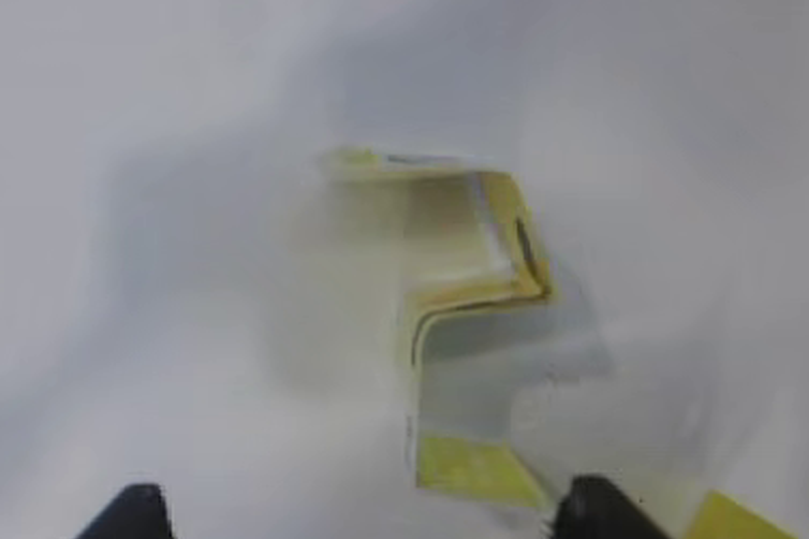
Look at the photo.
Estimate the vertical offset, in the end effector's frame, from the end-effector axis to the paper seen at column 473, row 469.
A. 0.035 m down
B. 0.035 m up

A

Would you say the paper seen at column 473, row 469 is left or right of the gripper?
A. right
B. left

A

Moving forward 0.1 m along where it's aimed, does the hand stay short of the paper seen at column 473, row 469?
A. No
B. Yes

A

